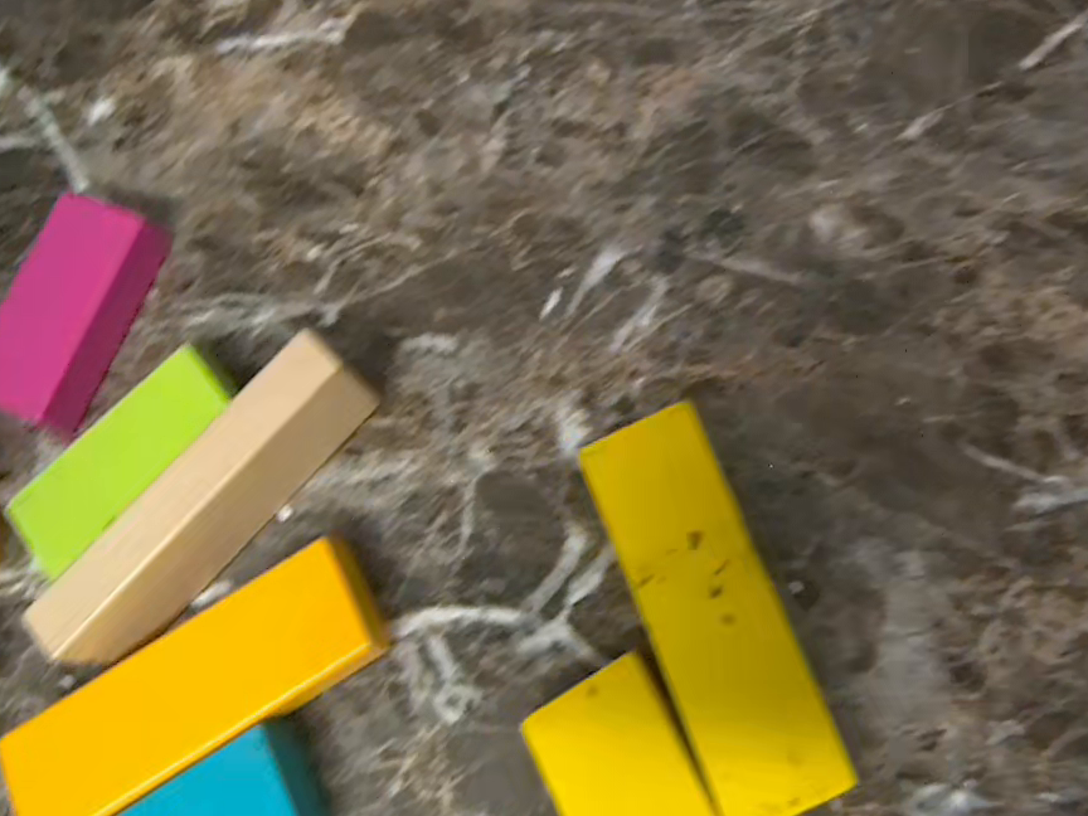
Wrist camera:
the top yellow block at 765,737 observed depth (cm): 18.8
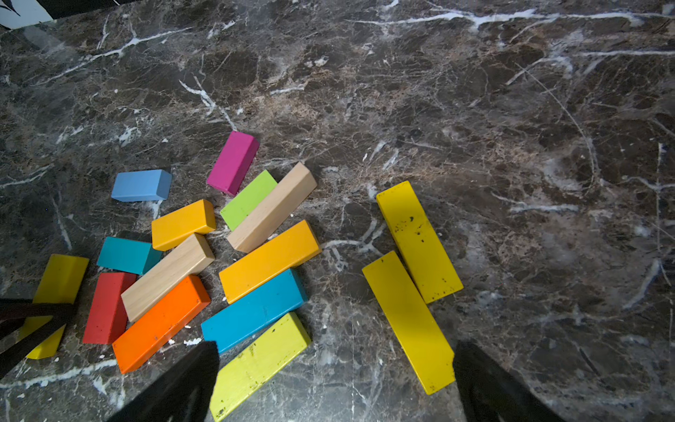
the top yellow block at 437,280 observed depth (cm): 17.9
